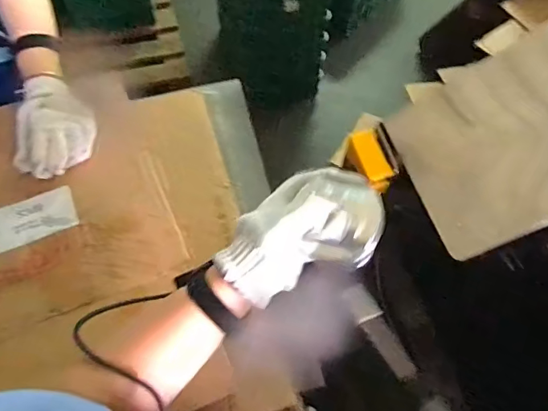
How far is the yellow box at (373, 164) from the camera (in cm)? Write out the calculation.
Endpoints: (353, 132), (382, 193)
Actual size ≈ 8.5 cm
Size in pixels = √((382 − 353)² + (193 − 132)²) = 68 px
Focal length ≈ 440 px
Distance = focal length × actual size / size in pixels = 440 × 8.5 / 68 = 55.0 cm
